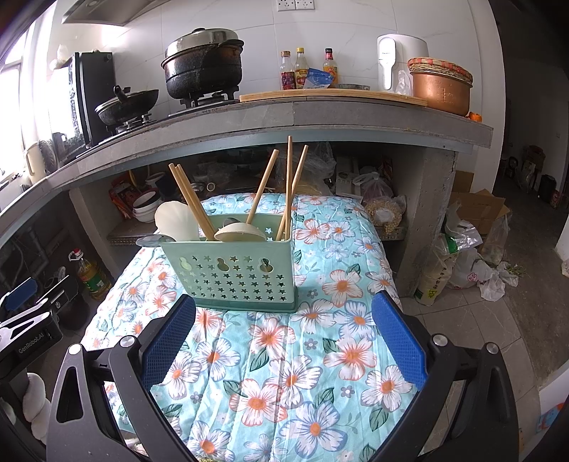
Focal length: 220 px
Is it the copper pot located at (439, 87) or the round cream ladle located at (240, 233) that's closer to the camera? Tell me briefly. It looks like the round cream ladle is nearer.
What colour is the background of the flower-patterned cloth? It is light blue.
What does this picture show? You are looking at a kitchen where a basket of long-handled utensils sits on a flowery surface, in front of a curved counter with pots and bottles on it.
Give me the direct distance from the metal spoon located at (151, 241) to the round cream ladle located at (240, 233). [centimeters] Tell me briefly. It comes to 13.8 centimetres.
Of the pale green utensil basket located at (231, 269) and the stone counter located at (284, 117), which has the smaller depth? Tell me briefly. The pale green utensil basket is closest.
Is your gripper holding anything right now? No, the gripper in front of you is open and has nothing between its fingers.
